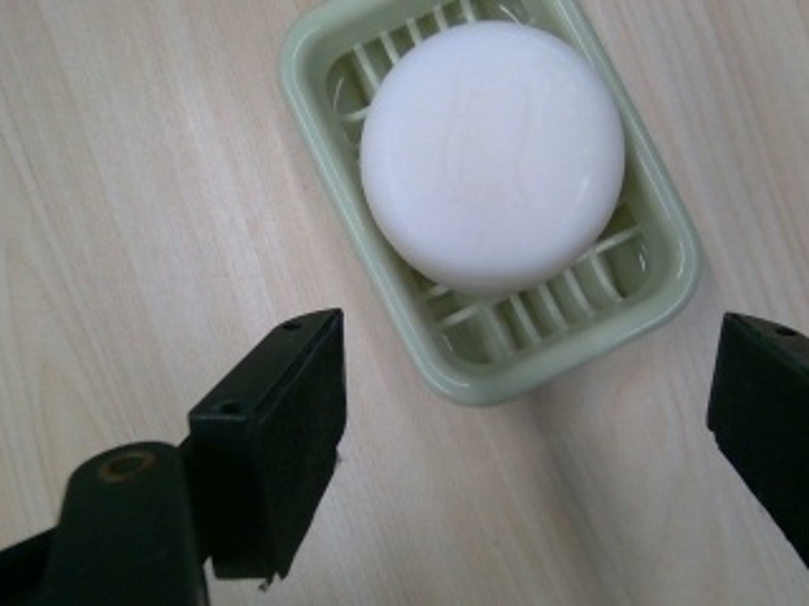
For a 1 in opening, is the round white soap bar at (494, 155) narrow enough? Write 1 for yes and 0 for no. 0
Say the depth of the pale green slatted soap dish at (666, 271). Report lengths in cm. Maybe 15.0 cm.
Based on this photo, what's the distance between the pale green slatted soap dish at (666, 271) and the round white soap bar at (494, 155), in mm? The distance is about 59 mm.
